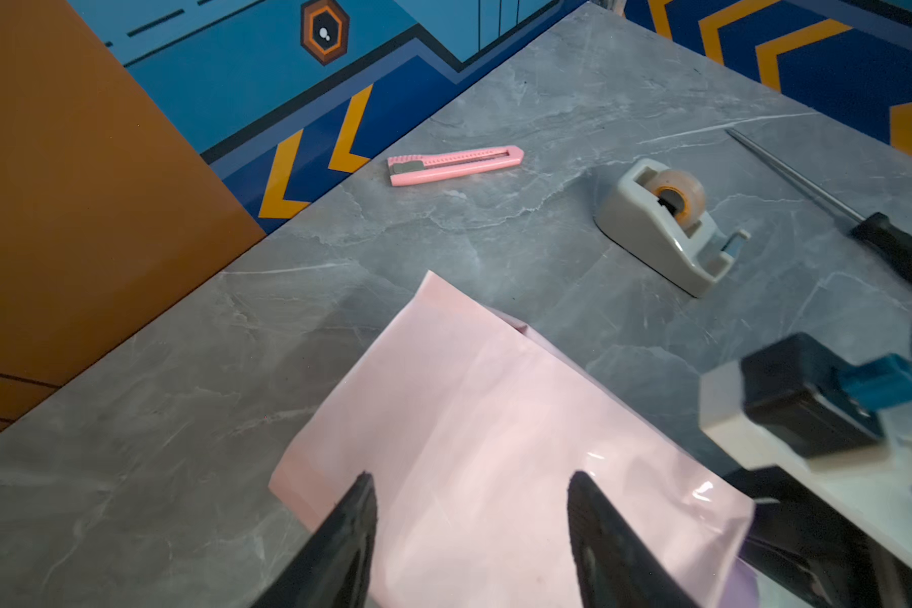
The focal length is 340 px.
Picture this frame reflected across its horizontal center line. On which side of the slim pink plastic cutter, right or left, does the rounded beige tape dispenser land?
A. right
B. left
A.
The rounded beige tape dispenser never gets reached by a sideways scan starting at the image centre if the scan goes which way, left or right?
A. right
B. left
B.
